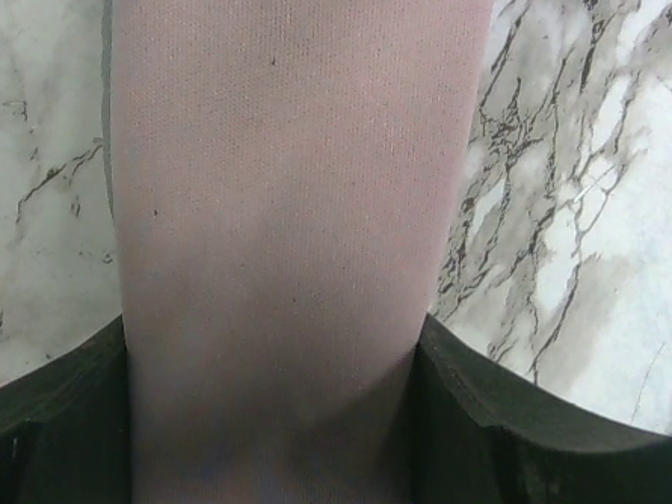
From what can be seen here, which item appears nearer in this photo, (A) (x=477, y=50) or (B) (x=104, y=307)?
(A) (x=477, y=50)

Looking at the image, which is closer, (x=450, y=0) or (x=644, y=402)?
(x=450, y=0)

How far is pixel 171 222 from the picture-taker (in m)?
0.100

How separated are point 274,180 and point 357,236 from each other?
0.056 feet

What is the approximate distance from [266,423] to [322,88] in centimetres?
6.1

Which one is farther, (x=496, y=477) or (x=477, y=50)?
(x=477, y=50)

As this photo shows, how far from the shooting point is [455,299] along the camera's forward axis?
0.605 feet

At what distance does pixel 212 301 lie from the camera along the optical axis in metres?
0.104

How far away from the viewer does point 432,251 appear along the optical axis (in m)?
0.108

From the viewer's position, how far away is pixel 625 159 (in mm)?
191

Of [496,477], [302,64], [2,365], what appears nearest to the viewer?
[496,477]

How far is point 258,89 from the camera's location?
0.310 ft

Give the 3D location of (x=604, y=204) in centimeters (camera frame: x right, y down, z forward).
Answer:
(8.5, -1.5, 19.3)

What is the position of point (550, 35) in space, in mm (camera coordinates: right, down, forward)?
(62, -63, 174)

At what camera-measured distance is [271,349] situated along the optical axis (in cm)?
10.6

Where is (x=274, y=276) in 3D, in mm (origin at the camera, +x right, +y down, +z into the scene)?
(-11, 4, 103)

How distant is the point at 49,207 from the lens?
0.473ft

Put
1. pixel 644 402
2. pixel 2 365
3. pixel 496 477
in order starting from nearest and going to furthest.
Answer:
pixel 496 477, pixel 2 365, pixel 644 402

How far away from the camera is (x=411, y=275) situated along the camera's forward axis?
0.107 meters

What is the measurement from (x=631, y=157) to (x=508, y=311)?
63 mm

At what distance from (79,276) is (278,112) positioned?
8.4 cm

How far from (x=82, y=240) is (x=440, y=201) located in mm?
94

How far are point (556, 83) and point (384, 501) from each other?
0.422ft
